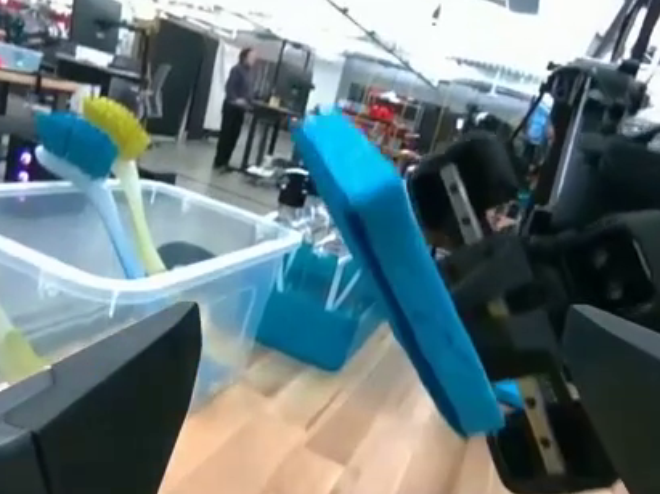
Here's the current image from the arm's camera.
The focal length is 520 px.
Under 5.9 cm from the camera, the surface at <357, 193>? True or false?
False.
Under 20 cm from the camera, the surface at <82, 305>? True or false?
False.
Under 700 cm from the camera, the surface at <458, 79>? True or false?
True.
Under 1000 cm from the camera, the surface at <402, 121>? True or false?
True.
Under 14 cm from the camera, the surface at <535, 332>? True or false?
False.
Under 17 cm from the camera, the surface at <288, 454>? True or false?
False.
